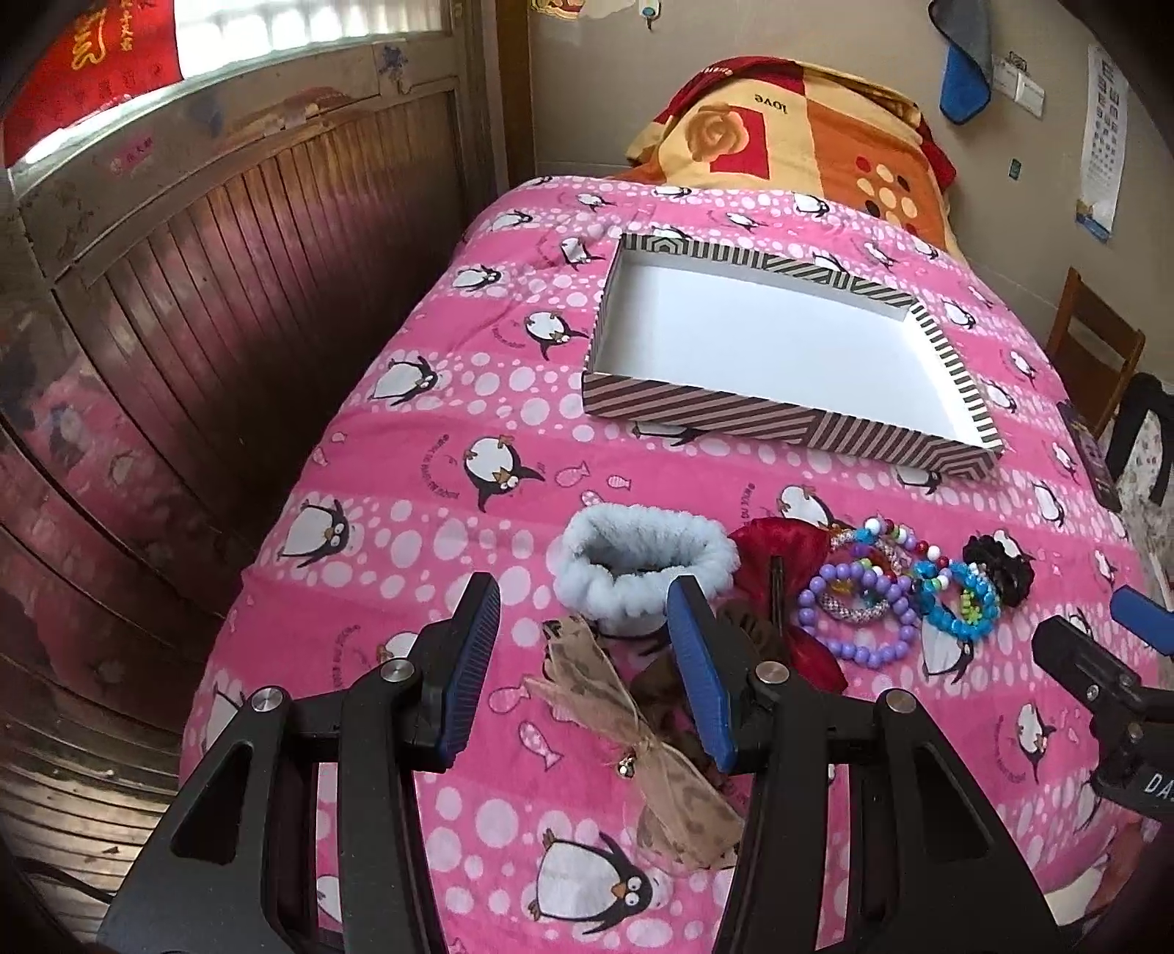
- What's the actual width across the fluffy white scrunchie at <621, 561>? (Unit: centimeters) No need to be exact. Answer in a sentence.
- The real width of the fluffy white scrunchie at <621, 561> is roughly 7 centimeters.
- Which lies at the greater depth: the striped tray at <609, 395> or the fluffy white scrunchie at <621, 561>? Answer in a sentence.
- Comparing the fluffy white scrunchie at <621, 561> and the striped tray at <609, 395>, the more distant object is the striped tray.
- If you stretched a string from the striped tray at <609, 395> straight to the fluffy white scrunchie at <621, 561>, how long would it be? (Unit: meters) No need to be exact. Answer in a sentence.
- The fluffy white scrunchie at <621, 561> lies at a distance from the striped tray at <609, 395> of about 0.12 meters.
